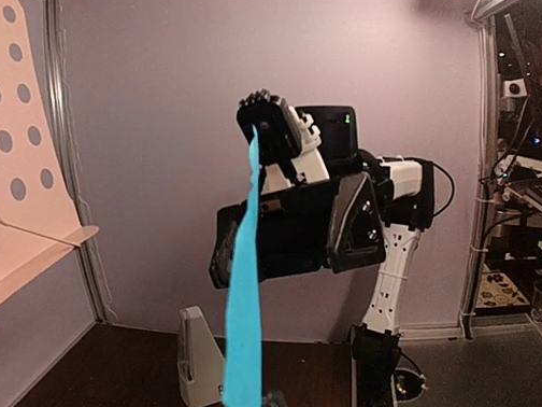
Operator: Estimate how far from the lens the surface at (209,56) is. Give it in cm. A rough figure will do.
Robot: Roughly 74 centimeters from the viewpoint.
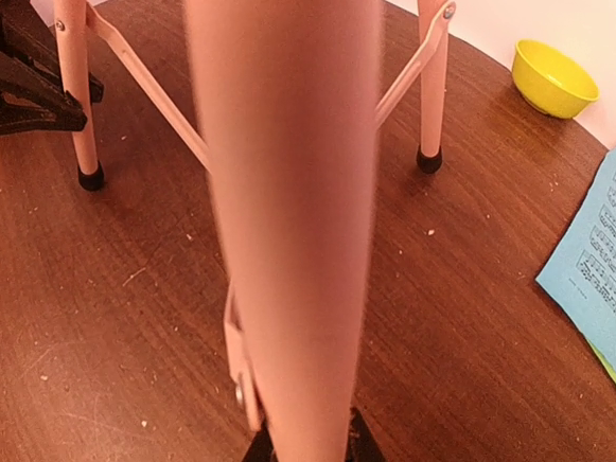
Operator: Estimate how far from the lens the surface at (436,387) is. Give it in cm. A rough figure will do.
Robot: Roughly 18 centimeters from the viewpoint.
